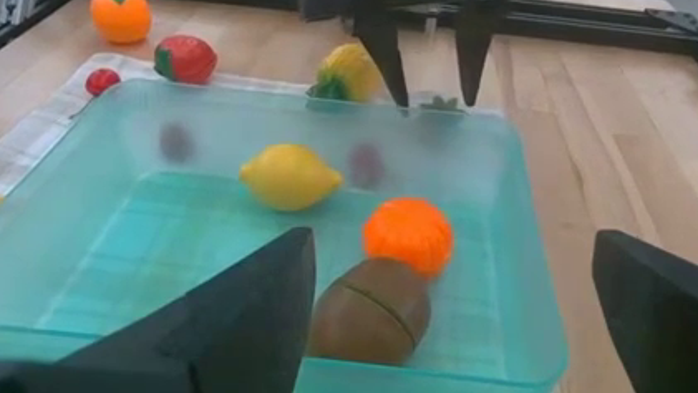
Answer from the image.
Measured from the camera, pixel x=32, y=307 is 27.6 cm away.
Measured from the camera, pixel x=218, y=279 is 8.8 cm away.
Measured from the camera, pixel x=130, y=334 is 7.1 cm away.
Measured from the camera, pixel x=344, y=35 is 57.2 cm away.
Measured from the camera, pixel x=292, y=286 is 9.5 cm away.
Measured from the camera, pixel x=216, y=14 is 59.9 cm away.
